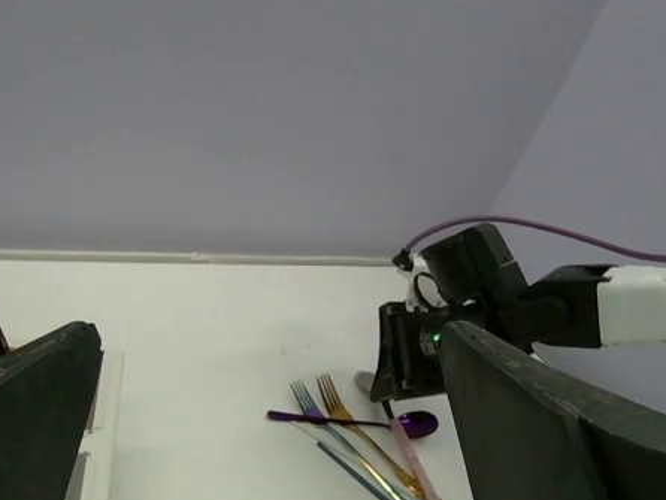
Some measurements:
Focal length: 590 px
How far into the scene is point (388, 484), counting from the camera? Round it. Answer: Approximately 0.61 meters.
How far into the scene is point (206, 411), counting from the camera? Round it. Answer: Approximately 0.60 meters.
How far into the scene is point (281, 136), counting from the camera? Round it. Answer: Approximately 0.82 meters.
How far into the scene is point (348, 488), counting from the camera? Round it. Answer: Approximately 0.59 meters.
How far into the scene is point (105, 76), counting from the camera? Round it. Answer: Approximately 0.66 meters.
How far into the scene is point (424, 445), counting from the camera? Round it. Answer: Approximately 0.68 meters.
